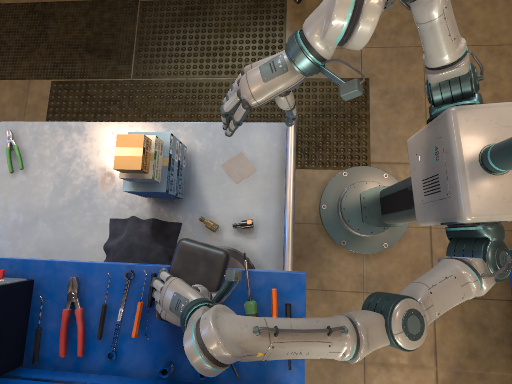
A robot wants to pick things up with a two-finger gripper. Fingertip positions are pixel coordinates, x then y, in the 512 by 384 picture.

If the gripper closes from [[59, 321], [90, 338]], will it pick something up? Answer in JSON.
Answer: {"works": true}

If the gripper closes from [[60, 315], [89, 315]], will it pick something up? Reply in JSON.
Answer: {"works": true}

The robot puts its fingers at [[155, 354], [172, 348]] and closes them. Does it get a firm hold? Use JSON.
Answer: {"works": false, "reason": "misses"}

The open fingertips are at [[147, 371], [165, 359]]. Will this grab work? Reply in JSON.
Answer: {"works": false, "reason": "finger_hits_object"}

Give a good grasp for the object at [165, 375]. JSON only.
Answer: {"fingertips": [[161, 359], [175, 374]]}

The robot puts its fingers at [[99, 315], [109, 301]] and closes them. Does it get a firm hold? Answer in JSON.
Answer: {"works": false, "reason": "slips"}

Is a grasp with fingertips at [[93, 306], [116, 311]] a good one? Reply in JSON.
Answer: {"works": true}

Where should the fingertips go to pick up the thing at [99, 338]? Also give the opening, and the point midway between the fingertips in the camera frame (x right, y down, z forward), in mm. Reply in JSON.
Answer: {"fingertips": [[94, 319], [110, 321]], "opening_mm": 38, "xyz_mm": [-345, 289, 677]}

